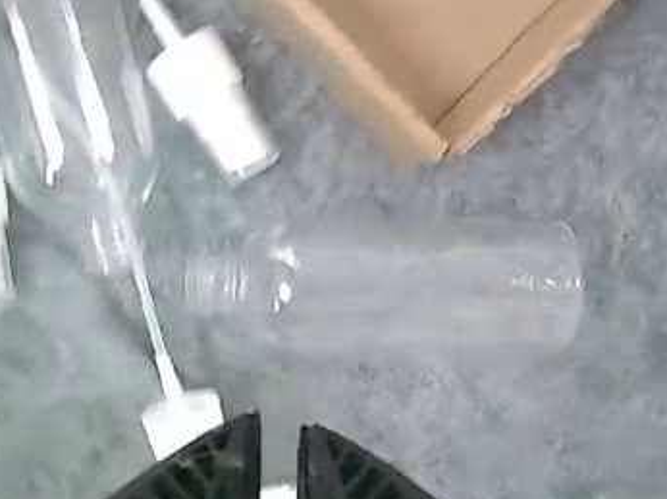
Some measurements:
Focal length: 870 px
1. How far from the camera would you say the spot at column 371, row 262 is?
A) 7.6 inches B) 10.9 inches
B
2. Tell me the distance from the viewpoint to the spot at column 594, row 299.
A) 11.2 inches B) 22.4 inches C) 5.6 inches
A
3. What depth does the camera see the spot at column 627, row 430 at?
A) 5.9 inches B) 3.1 inches C) 21.2 inches D) 11.2 inches
D
4. Measure the spot at column 164, row 407 to the spot at column 378, row 128, straight line.
A) 4.2 inches B) 2.8 inches C) 6.4 inches D) 1.9 inches
A
5. From where this photo was taken, how far away is the spot at column 120, row 230?
A) 10.6 inches B) 2.3 inches C) 5.0 inches
A
6. Looking at this photo, what's the depth of the spot at column 596, row 474?
A) 5.8 inches B) 11.1 inches
B
